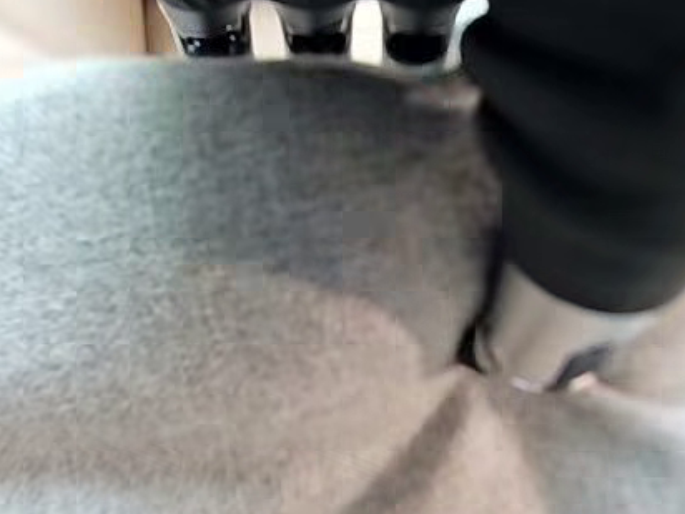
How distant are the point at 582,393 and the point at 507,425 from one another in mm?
20

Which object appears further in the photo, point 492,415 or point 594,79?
point 492,415

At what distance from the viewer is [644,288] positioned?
0.230ft

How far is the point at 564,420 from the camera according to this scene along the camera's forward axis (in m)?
0.109

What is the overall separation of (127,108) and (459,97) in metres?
0.063

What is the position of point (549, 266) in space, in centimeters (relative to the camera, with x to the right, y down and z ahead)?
(3.1, 0.2, 7.4)

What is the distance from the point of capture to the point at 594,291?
0.074 metres

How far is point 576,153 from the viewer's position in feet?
0.190

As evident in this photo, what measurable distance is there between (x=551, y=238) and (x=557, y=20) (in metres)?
0.029

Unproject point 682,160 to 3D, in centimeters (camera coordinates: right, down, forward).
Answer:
(3.7, -1.1, 5.3)

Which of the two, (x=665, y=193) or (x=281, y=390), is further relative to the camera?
(x=281, y=390)

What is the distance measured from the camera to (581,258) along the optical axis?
0.069m

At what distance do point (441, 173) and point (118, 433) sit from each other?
0.071 m

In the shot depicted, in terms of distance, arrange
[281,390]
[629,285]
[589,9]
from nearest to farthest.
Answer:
[589,9] → [629,285] → [281,390]

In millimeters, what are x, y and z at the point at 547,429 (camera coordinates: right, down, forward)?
(44, 37, 108)

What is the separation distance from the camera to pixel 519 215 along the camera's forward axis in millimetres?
70

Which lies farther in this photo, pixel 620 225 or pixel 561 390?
pixel 561 390

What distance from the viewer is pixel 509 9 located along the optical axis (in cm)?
5.4

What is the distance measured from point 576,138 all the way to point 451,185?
40mm

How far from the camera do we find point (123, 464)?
0.093 metres

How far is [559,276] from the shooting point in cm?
7.5

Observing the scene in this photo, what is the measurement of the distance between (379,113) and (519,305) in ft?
0.150

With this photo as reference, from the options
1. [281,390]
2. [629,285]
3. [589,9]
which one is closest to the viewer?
[589,9]
